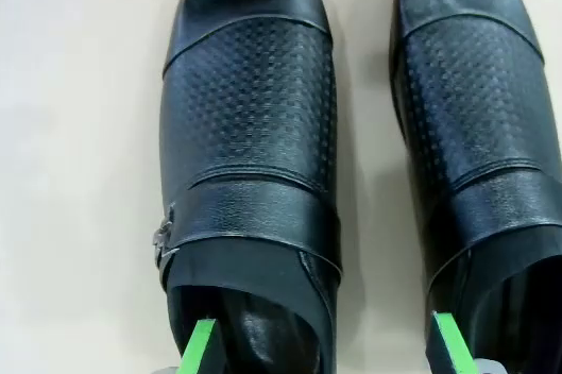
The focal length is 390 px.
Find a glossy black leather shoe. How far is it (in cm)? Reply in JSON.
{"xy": [248, 238], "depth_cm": 12.6}
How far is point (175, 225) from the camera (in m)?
0.137
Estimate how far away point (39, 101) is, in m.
0.201
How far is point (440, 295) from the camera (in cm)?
15.0
